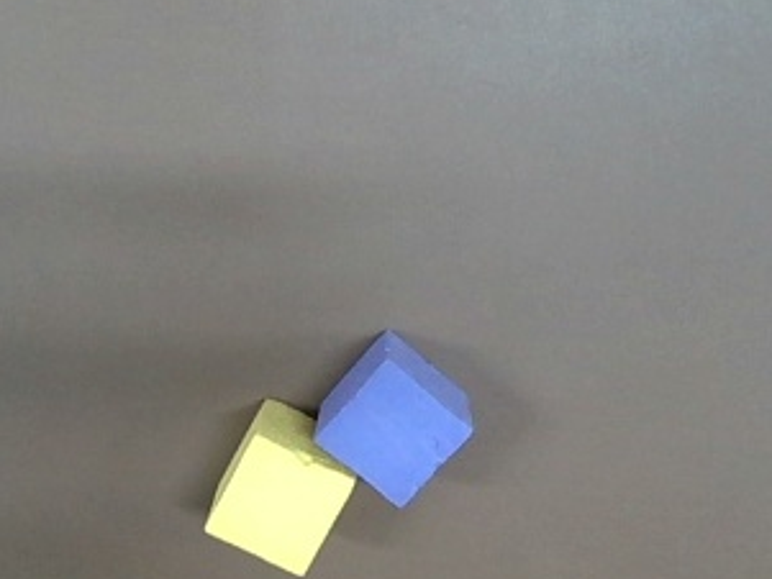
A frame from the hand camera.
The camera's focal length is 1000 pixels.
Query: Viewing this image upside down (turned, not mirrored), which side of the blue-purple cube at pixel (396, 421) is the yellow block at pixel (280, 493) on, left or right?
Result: Right
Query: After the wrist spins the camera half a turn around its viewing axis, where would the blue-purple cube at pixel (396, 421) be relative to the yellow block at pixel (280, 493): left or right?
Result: Left
